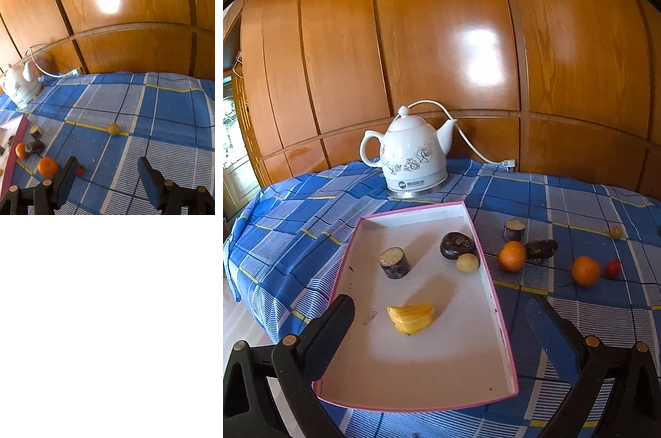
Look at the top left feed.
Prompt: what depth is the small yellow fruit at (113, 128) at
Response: The camera is 23.1cm from the small yellow fruit at (113, 128).

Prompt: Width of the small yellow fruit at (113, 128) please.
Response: The small yellow fruit at (113, 128): about 2.5cm.

